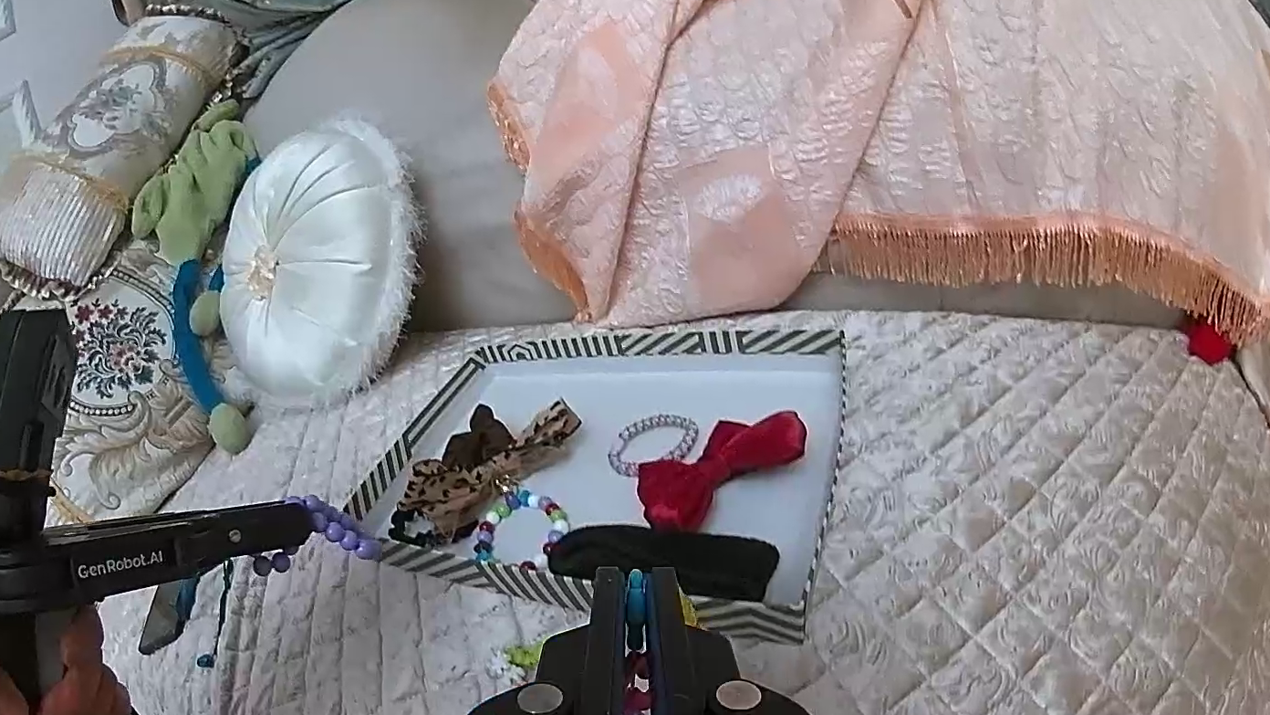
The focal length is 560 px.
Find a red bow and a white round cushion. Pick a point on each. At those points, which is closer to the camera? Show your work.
Red bow: pixel (673, 493), depth ≈ 32.5 cm
White round cushion: pixel (319, 266), depth ≈ 55.3 cm
Compare the depths: 32.5 < 55.3
Closer to the camera: red bow
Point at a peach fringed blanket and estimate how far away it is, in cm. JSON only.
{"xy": [942, 52], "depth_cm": 29.5}
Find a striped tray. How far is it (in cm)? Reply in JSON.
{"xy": [770, 621], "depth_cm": 23.9}
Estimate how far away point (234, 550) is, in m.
0.178
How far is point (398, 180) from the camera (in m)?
0.569
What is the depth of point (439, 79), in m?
0.538
